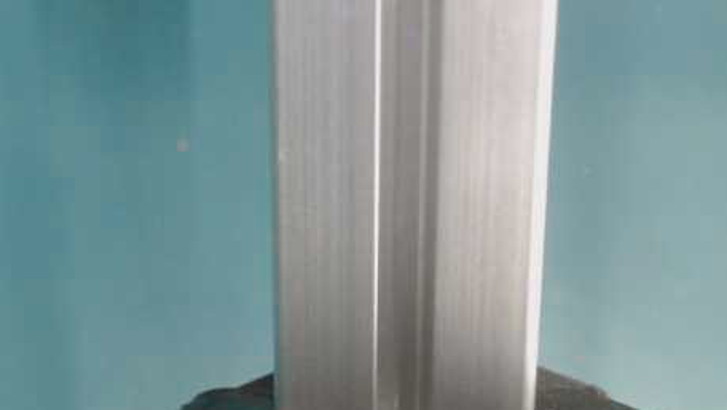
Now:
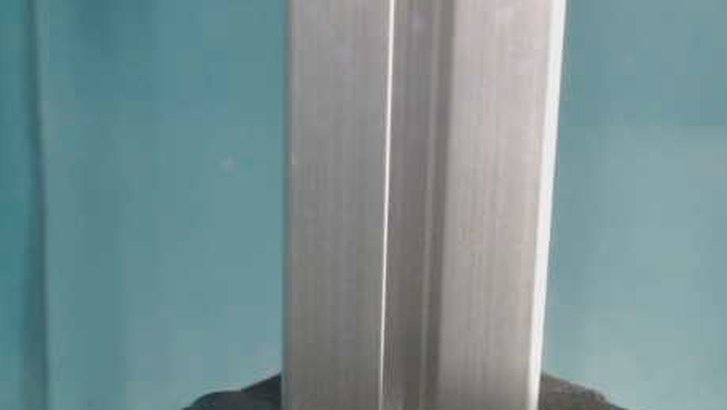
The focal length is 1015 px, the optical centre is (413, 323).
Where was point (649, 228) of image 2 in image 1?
[682, 209]
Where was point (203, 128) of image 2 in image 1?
[153, 96]
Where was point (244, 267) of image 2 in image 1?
[206, 260]
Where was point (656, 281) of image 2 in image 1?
[690, 270]
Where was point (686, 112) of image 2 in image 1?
[726, 70]
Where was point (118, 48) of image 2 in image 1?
[49, 2]
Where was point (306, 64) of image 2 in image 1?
moved
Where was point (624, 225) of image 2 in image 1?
[652, 205]
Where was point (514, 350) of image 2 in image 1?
moved
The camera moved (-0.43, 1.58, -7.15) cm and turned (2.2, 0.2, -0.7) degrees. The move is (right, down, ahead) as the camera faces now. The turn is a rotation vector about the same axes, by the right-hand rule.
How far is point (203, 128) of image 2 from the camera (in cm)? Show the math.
In image 1: (153, 96)
Lens distortion: small
Without the rotation = (153, 96) rotated by (-2.2, -0.2, 0.7) degrees = (154, 133)
Parallax in x = 154 - 203 = -49 px
Pixels from centre = 154 - 413 = -259 px
Depth = (focal length × move right - pixels from centre × move ahead) / parallax = (1015 × (-0.43) - (-259) × (-7.15)) / (-49) = (-436.45 - 1851.85) / (-49) = -2288.3 / (-49) = 46.7 cm
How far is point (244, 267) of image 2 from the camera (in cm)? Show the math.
In image 1: (206, 260)
Lens distortion: small
Without the rotation = (206, 260) rotated by (-2.2, -0.2, 0.7) degrees = (203, 296)
Parallax in x = 203 - 244 = -41 px
Pixels from centre = 203 - 413 = -210 px
Depth = (focal length × move right - pixels from centre × move ahead) / parallax = (1015 × (-0.43) - (-210) × (-7.15)) / (-41) = (-436.45 - 1501.5) / (-41) = -1937.95 / (-41) = 47.3 cm
